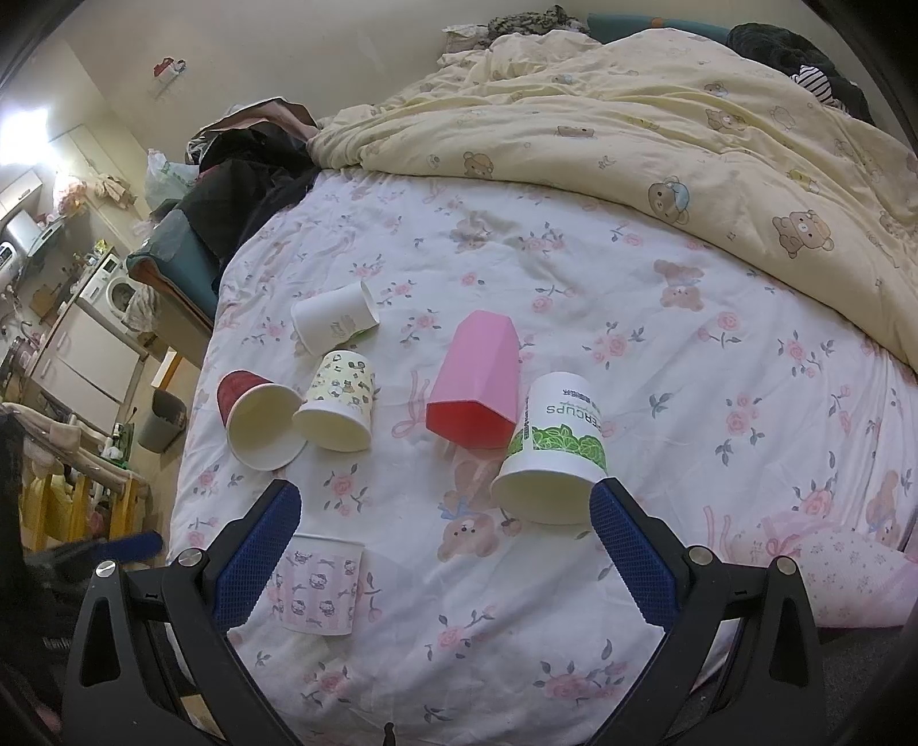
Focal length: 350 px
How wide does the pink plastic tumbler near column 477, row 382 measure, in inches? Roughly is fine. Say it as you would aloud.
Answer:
Two inches.
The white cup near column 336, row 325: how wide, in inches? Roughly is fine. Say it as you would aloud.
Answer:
Two inches.
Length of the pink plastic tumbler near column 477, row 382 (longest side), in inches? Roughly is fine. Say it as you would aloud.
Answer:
Four inches.
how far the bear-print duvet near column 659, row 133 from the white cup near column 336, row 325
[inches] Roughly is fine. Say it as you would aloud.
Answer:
Twenty inches.
